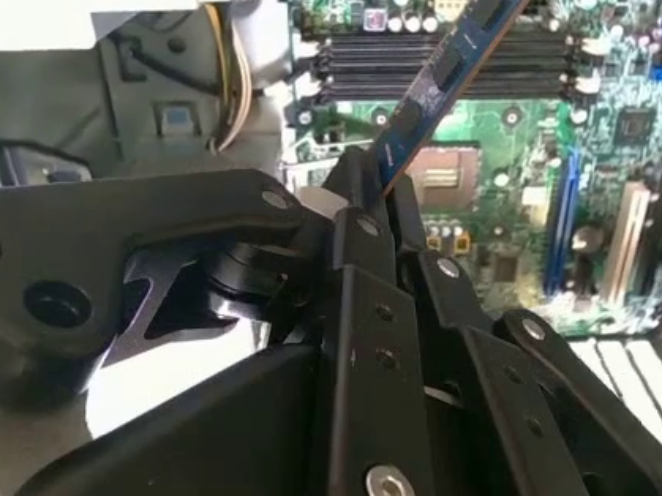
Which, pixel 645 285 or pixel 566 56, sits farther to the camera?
pixel 645 285

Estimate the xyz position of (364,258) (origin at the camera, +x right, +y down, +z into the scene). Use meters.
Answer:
(0.006, 0.002, 0.108)

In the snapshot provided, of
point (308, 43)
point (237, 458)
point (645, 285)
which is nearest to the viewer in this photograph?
point (237, 458)

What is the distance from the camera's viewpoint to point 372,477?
2.55 inches

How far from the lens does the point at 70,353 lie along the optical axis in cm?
6.6

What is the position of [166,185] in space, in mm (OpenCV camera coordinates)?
(-25, -10, 97)

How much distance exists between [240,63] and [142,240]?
0.911ft

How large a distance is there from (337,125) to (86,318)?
0.977ft

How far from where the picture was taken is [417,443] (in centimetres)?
7.2

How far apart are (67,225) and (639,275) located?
1.318ft

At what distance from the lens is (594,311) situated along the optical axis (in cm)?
42.7

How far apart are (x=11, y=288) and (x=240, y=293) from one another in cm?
4.5

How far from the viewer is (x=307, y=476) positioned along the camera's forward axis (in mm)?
69

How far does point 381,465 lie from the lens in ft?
0.219

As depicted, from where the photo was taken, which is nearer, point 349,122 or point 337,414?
point 337,414

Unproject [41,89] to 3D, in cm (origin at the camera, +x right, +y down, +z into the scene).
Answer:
(-12.5, -6.9, 26.8)

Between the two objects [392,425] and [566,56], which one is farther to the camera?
[566,56]

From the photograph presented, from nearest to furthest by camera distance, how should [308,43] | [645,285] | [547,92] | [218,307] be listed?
1. [218,307]
2. [308,43]
3. [547,92]
4. [645,285]

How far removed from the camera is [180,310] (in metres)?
0.105

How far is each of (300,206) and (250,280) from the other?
17mm

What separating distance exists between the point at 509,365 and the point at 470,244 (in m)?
0.311

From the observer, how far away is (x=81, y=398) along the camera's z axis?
72 millimetres

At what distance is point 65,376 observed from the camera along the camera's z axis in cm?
6.7
